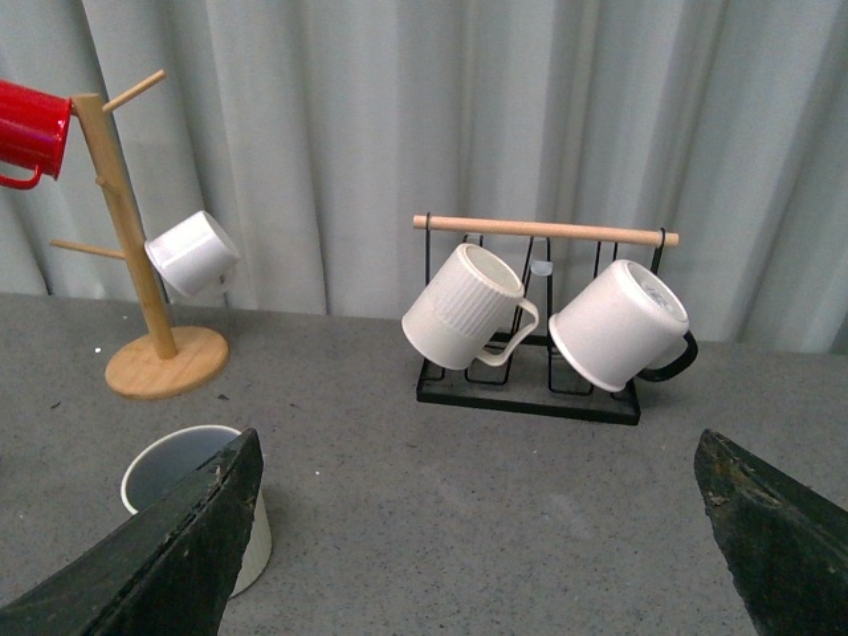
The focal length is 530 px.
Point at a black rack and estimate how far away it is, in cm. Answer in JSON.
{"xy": [537, 383], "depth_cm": 57.3}
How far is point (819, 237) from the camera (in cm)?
58.9
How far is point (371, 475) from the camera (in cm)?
46.5
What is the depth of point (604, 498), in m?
0.442
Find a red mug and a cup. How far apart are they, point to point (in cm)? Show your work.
Red mug: at (33, 118), depth: about 42.4 cm
Cup: at (472, 297), depth: about 46.6 cm
Gap in the image plane: about 38.7 cm
Depth gap = 46.6 - 42.4 = 4.2 cm
Straight-line distance = sqrt(gap in the image plane^2 + depth gap^2) = sqrt(38.7^2 + 4.2^2) = 38.9 cm
